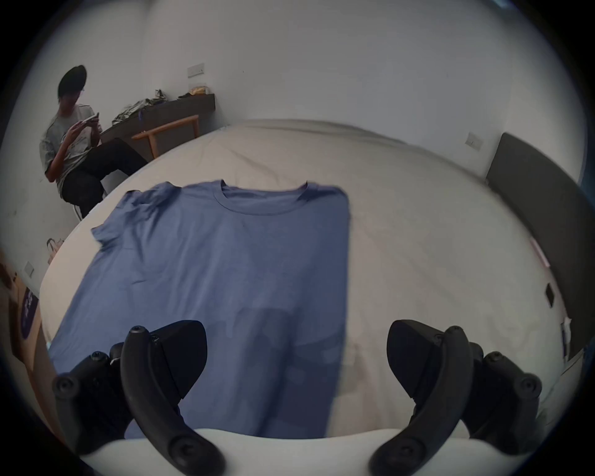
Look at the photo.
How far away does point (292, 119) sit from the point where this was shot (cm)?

roughly 98.7 cm

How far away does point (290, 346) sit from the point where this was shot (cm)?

roughly 14.1 cm

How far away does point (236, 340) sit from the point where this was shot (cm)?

roughly 14.1 cm

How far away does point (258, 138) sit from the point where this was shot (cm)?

roughly 63.0 cm

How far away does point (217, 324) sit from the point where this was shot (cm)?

roughly 15.0 cm

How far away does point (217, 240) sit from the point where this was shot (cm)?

roughly 23.1 cm

